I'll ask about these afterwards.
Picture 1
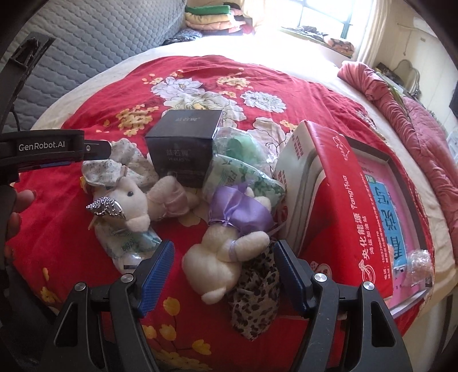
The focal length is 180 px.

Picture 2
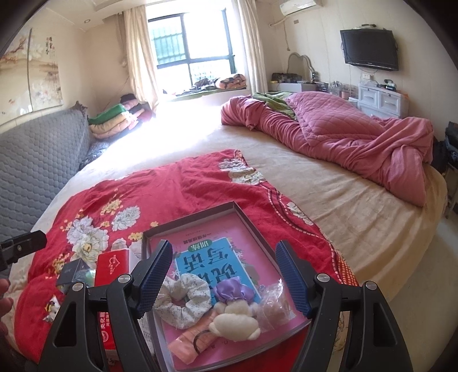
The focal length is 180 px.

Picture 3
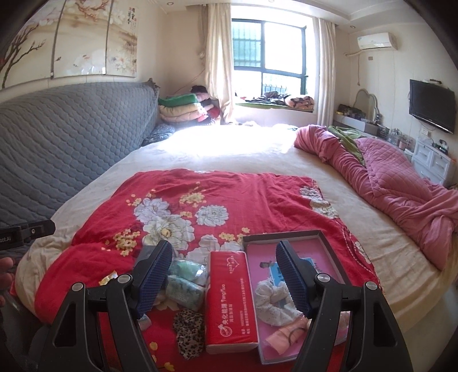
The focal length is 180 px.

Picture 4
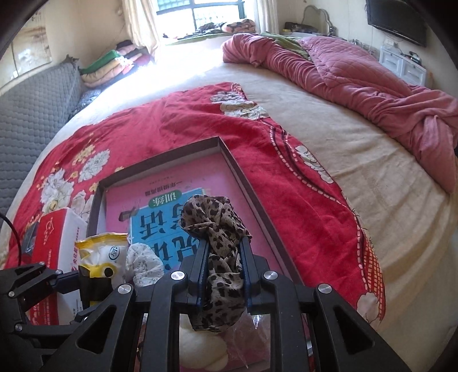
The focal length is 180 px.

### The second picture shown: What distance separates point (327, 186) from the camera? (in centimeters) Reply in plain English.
I'd say 44.8 centimeters.

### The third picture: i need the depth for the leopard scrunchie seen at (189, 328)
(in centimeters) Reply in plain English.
About 23.9 centimeters.

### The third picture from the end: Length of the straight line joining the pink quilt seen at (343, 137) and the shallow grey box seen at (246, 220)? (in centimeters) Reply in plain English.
That's roughly 52.1 centimeters.

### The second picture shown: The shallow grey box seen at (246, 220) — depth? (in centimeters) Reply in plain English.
The depth is 36.7 centimeters.

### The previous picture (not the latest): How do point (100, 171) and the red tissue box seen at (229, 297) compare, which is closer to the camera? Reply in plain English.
I'd say the red tissue box seen at (229, 297).

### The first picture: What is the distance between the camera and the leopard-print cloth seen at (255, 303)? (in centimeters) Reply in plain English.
That's 11.4 centimeters.

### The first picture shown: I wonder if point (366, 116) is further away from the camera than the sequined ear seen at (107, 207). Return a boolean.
true

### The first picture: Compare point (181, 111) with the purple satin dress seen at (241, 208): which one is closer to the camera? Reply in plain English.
The purple satin dress seen at (241, 208) is nearer the lens.

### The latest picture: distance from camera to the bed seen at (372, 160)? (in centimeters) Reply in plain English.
About 24.4 centimeters from the camera.

